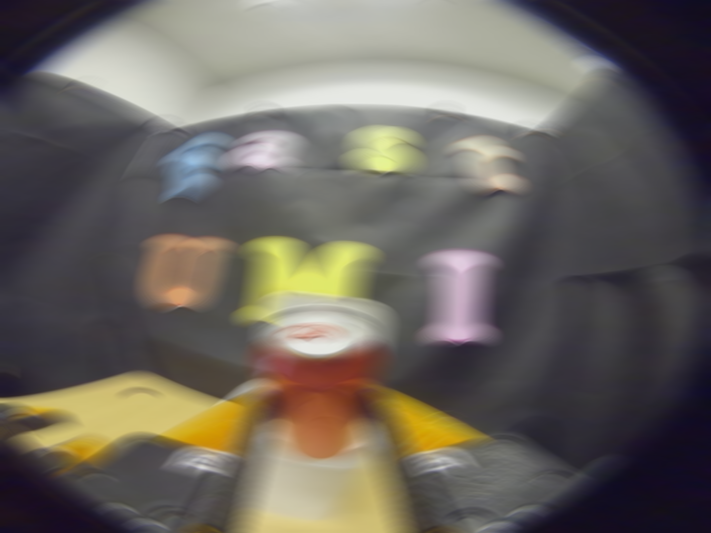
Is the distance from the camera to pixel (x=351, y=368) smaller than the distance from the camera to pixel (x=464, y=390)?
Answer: Yes.
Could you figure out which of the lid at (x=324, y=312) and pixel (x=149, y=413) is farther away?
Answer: Pixel (x=149, y=413).
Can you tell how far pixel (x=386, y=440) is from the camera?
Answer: 9.0 cm.
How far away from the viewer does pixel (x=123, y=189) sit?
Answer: 73.2 cm.
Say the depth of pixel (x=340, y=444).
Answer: 11.6 cm.
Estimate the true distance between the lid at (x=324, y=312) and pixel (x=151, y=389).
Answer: 95.4 cm.
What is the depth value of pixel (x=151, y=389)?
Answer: 58.8 cm.
